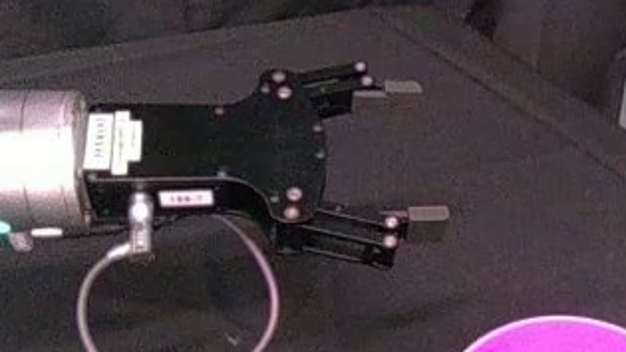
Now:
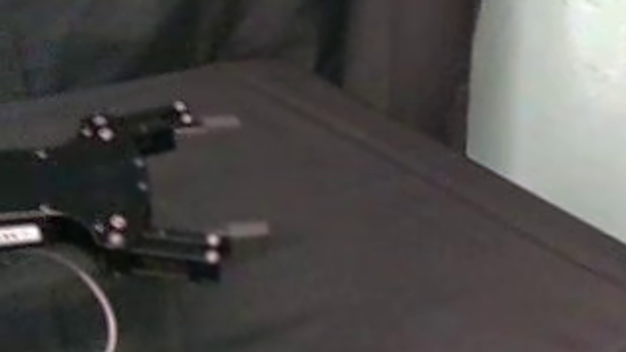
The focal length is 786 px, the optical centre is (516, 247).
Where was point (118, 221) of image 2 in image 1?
[294, 193]
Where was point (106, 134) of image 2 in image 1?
[284, 92]
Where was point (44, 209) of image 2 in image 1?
[221, 174]
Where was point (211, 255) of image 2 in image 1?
[388, 239]
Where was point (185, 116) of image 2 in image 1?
[365, 78]
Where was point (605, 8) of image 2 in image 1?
out of view
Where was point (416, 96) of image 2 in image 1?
[569, 56]
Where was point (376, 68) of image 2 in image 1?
[530, 23]
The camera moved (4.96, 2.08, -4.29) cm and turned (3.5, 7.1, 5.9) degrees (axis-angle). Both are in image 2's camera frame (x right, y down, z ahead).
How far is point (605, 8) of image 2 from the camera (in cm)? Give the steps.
In image 1: out of view, so can't triangulate
Estimated depth: about 86.9 cm
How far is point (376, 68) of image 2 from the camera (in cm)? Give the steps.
In image 1: (530, 23)
Lens distortion: small
With the camera's turn undone = (530, 23) rotated by (-3.5, -7.1, -5.9) degrees = (412, 77)
Disparity in x = 412 - 376 = 36 px
Pixels from centre = 412 - 516 = -104 px
Depth = (focal length * move right - pixels from centre * move ahead) / disparity = (786 * 4.96 - (-104) * (-4.29)) / 36 = (3898.56 - 446.16) / 36 = 3452.4 / 36 = 95.9 cm
